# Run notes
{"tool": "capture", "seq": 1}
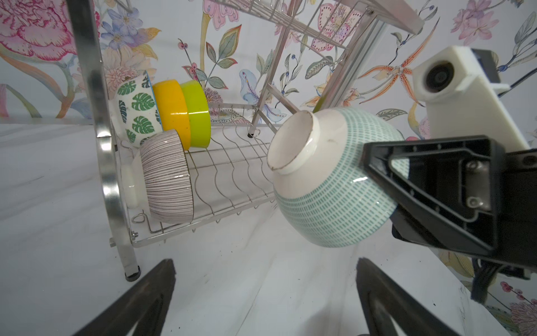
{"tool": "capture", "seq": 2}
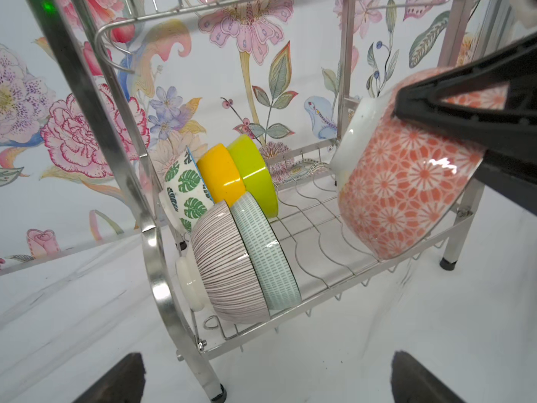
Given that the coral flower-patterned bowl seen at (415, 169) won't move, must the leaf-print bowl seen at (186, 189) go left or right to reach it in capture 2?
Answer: right
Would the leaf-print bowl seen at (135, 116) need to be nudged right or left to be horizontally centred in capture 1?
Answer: right
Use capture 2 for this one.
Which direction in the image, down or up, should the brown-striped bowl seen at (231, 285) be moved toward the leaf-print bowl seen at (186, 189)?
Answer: up
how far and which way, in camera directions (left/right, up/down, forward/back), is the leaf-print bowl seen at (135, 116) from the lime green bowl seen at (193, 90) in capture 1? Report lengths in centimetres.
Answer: left by 5.6 cm, then down by 4.9 cm, then back by 5.0 cm
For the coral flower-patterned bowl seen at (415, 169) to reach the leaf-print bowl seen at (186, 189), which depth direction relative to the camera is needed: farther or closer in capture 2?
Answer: farther
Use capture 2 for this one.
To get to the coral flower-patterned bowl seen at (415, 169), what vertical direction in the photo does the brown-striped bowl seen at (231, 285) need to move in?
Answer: up
